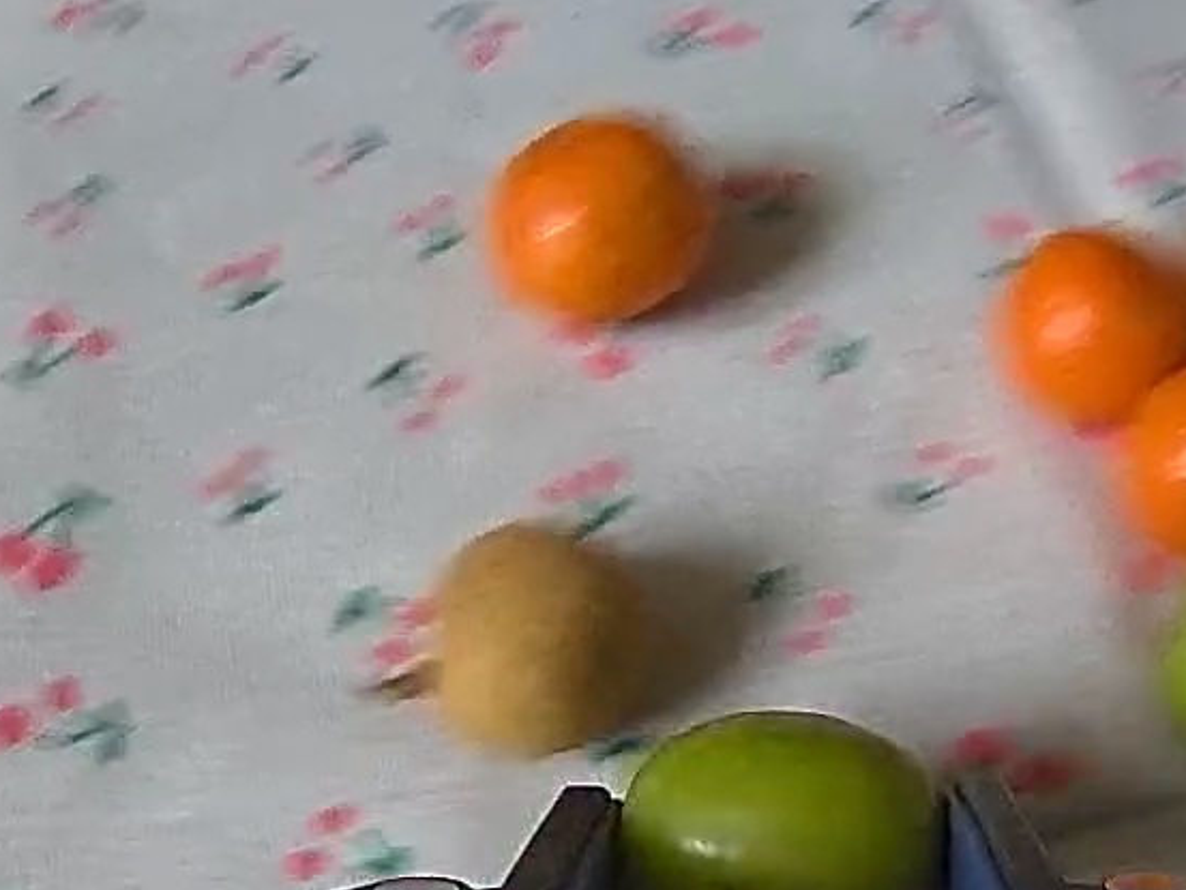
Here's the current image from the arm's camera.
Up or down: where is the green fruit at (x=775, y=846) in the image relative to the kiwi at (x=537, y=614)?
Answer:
down
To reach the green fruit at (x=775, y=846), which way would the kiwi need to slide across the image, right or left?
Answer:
right
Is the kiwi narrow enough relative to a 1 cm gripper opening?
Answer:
No
